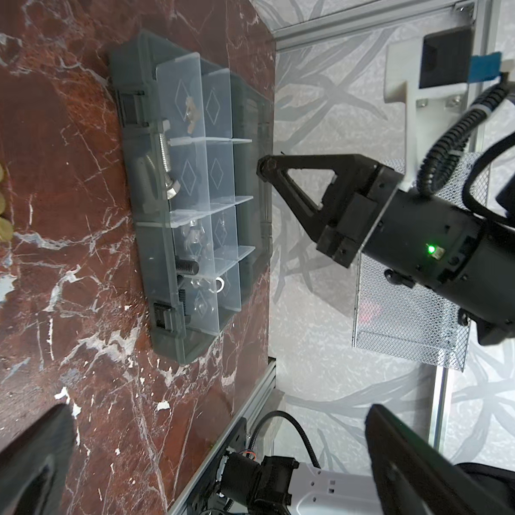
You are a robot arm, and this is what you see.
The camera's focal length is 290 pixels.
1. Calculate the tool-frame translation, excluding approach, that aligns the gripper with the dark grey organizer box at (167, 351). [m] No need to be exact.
Left by 0.06 m; down by 0.14 m.
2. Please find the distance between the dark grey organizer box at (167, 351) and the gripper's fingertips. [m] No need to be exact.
0.24 m.
